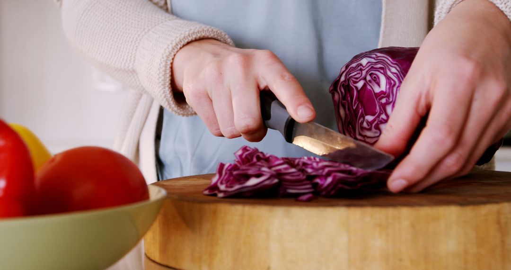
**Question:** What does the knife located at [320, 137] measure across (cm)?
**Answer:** 2.5 cm.

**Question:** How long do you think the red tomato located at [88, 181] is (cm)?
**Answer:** 7.7 cm.

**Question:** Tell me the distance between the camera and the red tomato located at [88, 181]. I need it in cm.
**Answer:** 53.0 cm.

